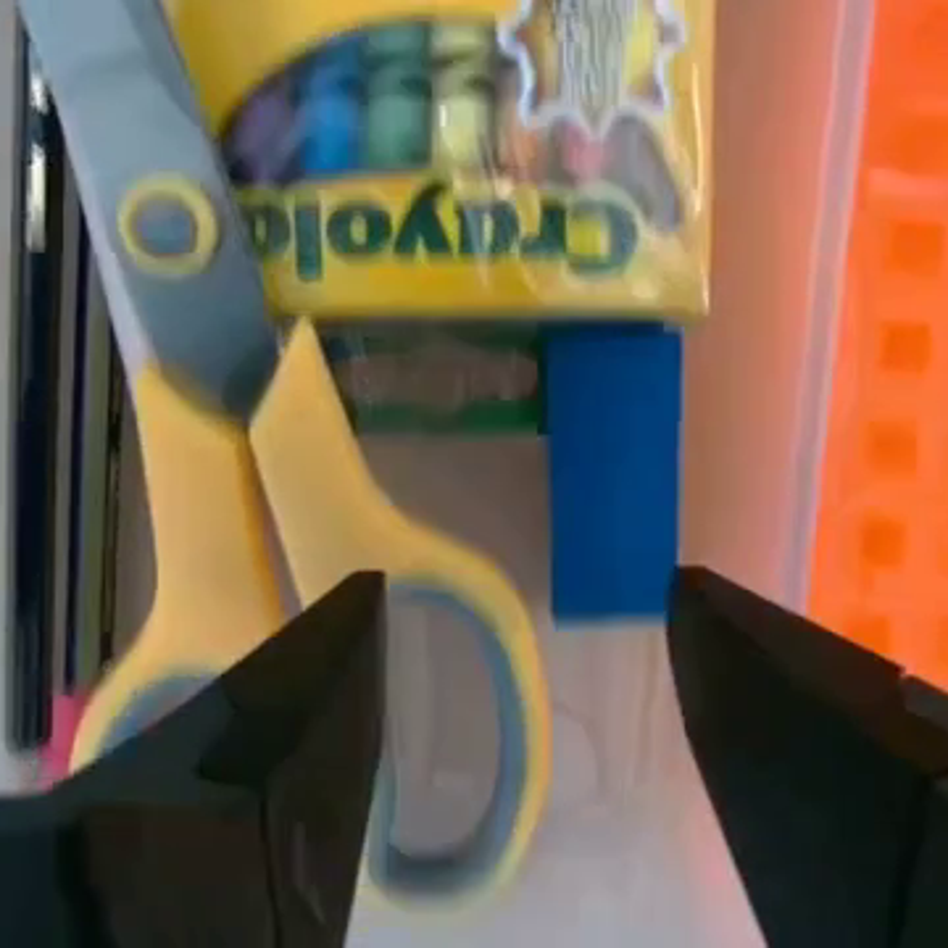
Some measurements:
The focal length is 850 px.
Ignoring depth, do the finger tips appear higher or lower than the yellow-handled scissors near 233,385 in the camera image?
lower

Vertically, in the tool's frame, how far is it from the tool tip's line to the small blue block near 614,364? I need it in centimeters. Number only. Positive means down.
-2.9

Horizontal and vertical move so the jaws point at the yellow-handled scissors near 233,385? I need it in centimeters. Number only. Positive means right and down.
(-3.7, -2.9)

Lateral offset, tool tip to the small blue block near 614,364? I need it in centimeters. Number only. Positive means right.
1.2

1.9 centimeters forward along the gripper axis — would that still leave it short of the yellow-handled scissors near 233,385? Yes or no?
no

